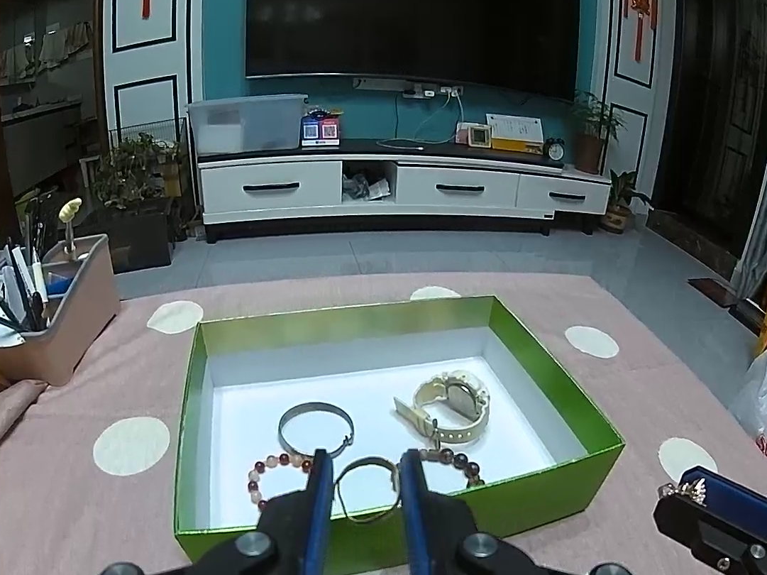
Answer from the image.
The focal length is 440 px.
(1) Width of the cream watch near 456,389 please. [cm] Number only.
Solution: 6.6
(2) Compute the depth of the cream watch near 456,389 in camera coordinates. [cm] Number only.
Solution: 35.7
